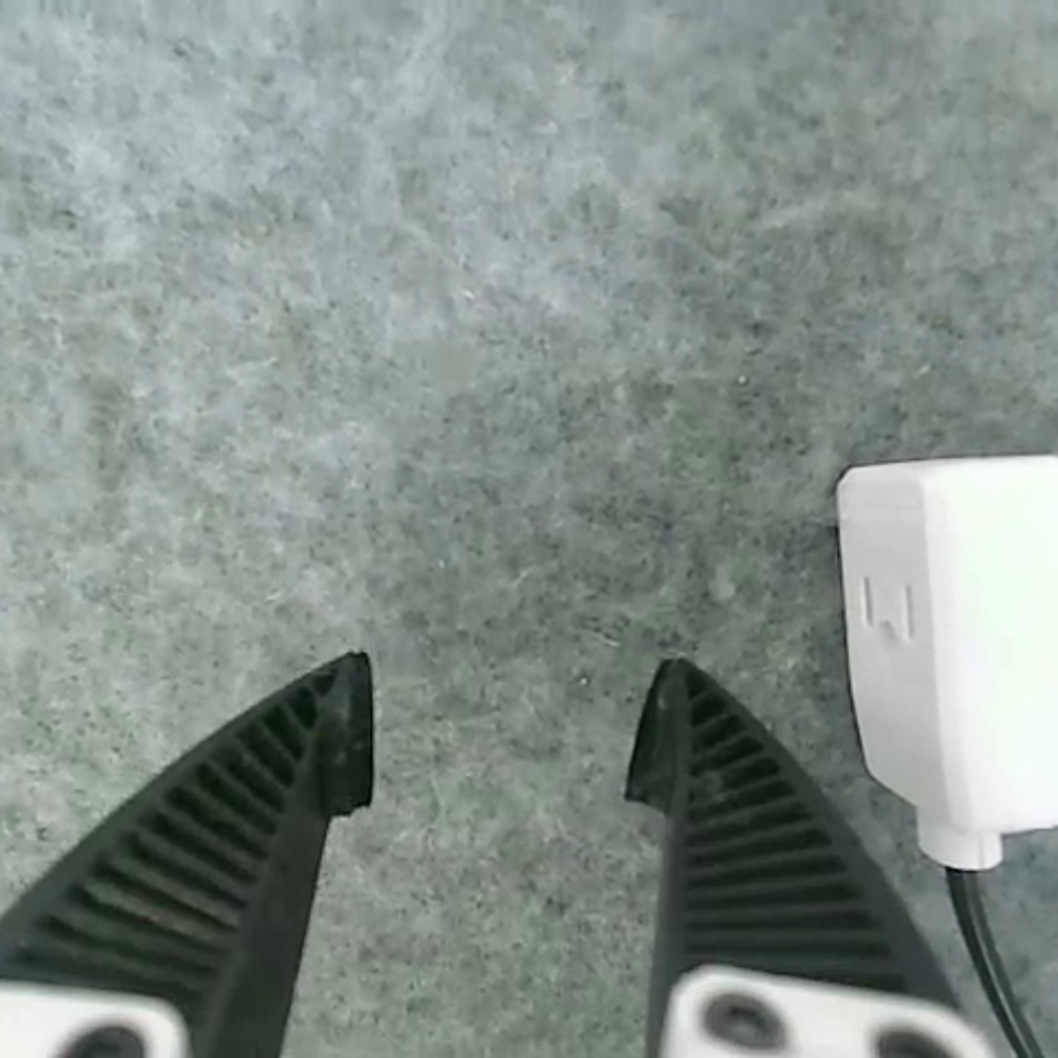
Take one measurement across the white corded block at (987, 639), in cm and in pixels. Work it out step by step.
Actual span ≈ 5.7 cm
Opposite edges: (987, 459), (987, 869)
Span in pixels = 869 − 459 = 410 px
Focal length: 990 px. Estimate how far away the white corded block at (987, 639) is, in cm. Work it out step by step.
Depth = focal length × actual span / span in pixels = 990 × 5.7 / 410 = 13.8 cm
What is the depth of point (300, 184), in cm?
15.4
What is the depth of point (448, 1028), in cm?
15.7
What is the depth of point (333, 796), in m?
0.114
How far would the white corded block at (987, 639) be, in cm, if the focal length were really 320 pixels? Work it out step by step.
Depth = focal length × actual span / span in pixels = 320 × 5.7 / 410 = 4.4 cm
